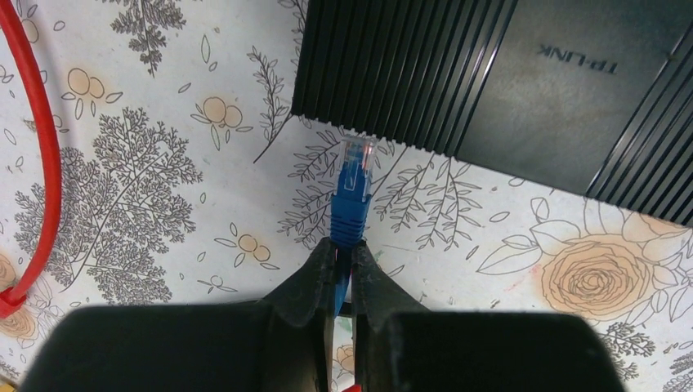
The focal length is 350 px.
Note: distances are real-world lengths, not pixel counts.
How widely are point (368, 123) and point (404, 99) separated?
1.2cm

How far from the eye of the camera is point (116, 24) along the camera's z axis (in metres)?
0.130

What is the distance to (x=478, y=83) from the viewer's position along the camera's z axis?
8.8 cm

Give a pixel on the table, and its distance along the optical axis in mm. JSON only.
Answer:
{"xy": [163, 163], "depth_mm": 152}

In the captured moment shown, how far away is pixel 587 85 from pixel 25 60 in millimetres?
183

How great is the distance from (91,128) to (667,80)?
0.654ft

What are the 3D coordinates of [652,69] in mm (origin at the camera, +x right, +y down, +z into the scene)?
(71, -30, 81)

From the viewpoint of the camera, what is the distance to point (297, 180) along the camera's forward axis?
14.4cm

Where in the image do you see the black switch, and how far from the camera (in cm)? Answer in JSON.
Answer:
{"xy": [490, 73], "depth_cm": 8.6}

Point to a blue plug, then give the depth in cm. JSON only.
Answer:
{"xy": [353, 184], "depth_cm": 12.1}

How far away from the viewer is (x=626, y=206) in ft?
0.313

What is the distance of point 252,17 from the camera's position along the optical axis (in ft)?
0.396

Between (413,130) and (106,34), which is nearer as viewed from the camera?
(413,130)

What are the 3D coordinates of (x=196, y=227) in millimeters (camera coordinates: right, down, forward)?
(-71, 13, 164)

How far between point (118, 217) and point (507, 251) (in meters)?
0.179

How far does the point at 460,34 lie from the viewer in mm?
84

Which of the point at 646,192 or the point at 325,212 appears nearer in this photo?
the point at 646,192

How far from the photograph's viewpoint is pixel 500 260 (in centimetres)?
14.3

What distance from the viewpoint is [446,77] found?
89 mm

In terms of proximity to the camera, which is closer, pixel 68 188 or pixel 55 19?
pixel 55 19
